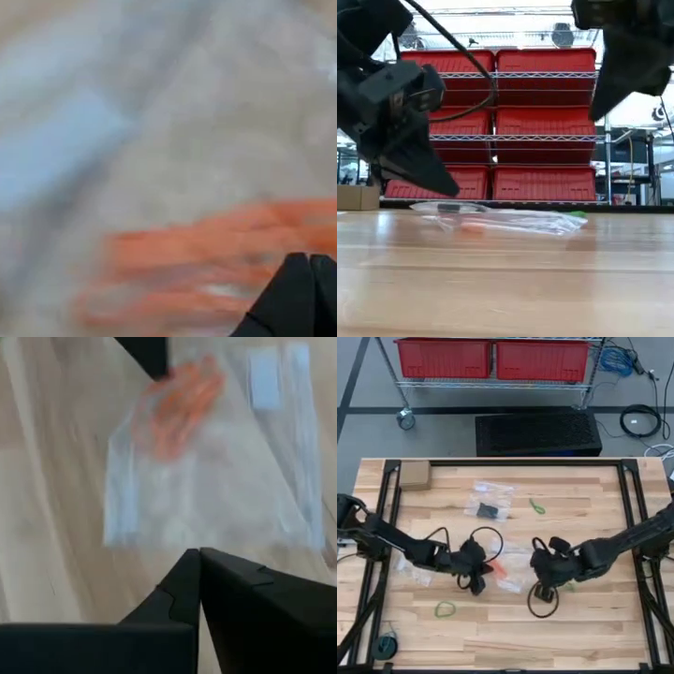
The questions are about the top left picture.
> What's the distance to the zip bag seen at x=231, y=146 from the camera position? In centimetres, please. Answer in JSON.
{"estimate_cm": 16.0}
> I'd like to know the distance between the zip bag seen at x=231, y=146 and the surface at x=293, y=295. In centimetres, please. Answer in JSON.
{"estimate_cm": 8.9}
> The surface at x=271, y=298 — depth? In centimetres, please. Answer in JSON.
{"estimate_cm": 7.6}
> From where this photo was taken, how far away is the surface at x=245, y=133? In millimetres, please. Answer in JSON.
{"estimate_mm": 164}
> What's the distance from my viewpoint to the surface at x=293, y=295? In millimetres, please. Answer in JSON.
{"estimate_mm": 76}
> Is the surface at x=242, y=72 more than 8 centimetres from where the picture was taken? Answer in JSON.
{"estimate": true}
